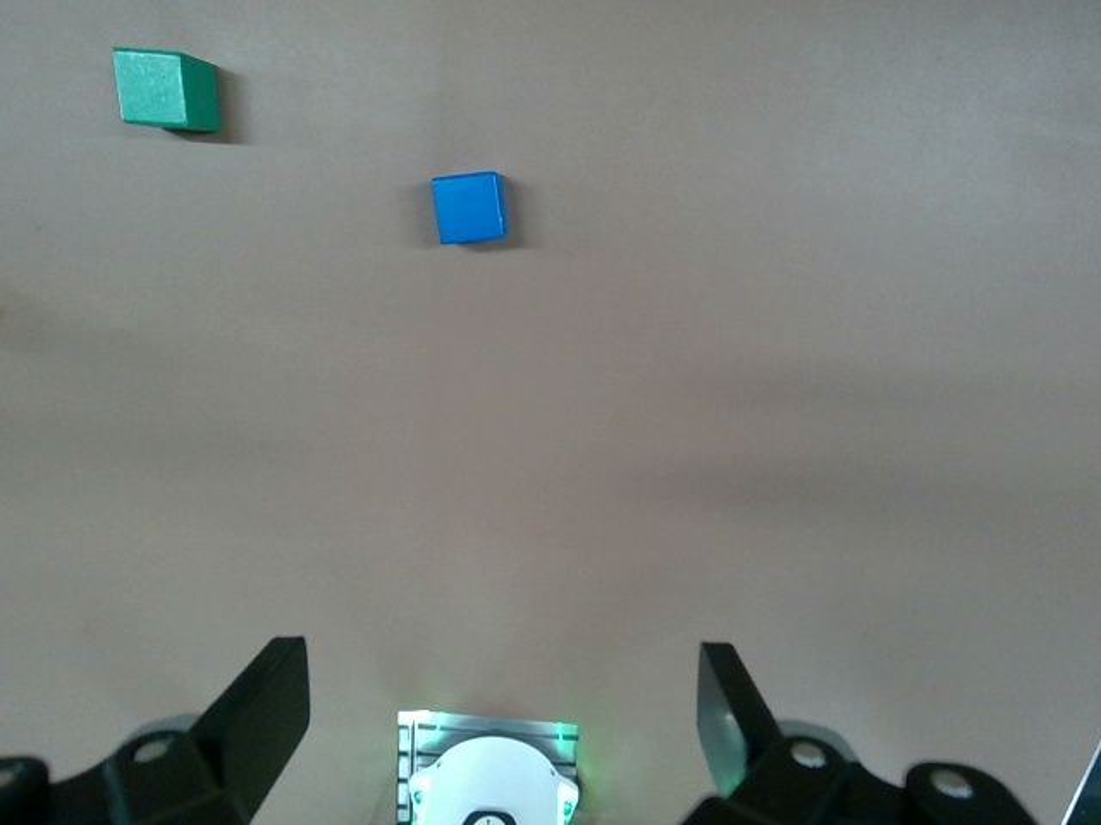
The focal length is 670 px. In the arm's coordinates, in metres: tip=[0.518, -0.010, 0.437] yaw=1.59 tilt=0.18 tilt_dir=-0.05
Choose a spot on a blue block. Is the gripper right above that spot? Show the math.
Blue block: at (468, 198)
Going straight down, the gripper lands at: (542, 337)
Gap right in the picture ≈ -0.053 m
Gap up in the picture ≈ 0.116 m
Picture right, in the arm's axes = (cos(yaw), sin(yaw)) = (cos(1.59), sin(1.59)) = (-0.019, 1.000)
Picture up, in the arm's axes = (-sin(yaw), cos(yaw)) = (-1.000, -0.019)
Move = gap right · picture right + gap up · picture up = -0.053 · (-0.019, 1.000) + 0.116 · (-1.000, -0.019) = (-0.115, -0.055) m
New position = tip + move = (0.518, -0.010) + (-0.115, -0.055) = (0.403, -0.065) m
Length of the move = √((-0.115)² + (-0.055)²) = 0.127 m
Lined up (within 0.02 m)? 0.127 ≥ 0.02, so no
